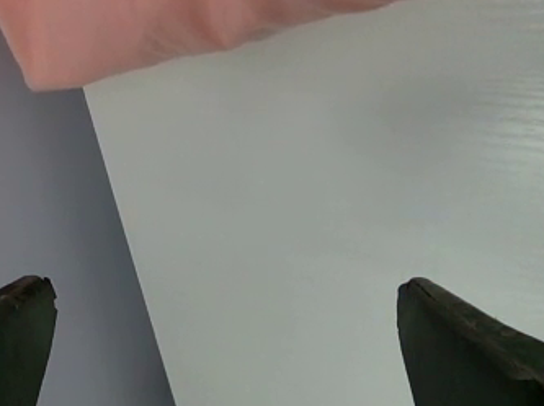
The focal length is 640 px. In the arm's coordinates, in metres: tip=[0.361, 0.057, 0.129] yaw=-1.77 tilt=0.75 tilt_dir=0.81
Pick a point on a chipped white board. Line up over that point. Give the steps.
Chipped white board: pixel (541, 147)
Spot straight below the gripper: (424, 136)
Error right in the picture ≈ 0.038 m
Error up in the picture ≈ 0.007 m
Picture right, in the arm's axes = (cos(yaw), sin(yaw)) = (cos(-1.77), sin(-1.77)) = (-0.198, -0.980)
Picture up, in the arm's axes = (-sin(yaw), cos(yaw)) = (0.980, -0.198)
Move = error right · picture right + error up · picture up = 0.038 · (-0.198, -0.980) + 0.007 · (0.980, -0.198) = (-0.001, -0.039) m
New position = tip + move = (0.361, 0.057) + (-0.001, -0.039) = (0.360, 0.018) m
Distance to move = √((-0.001)² + (-0.039)²) = 0.039 m
Lined up to begin with (within 0.02 m)? 0.039 ≥ 0.02, so no
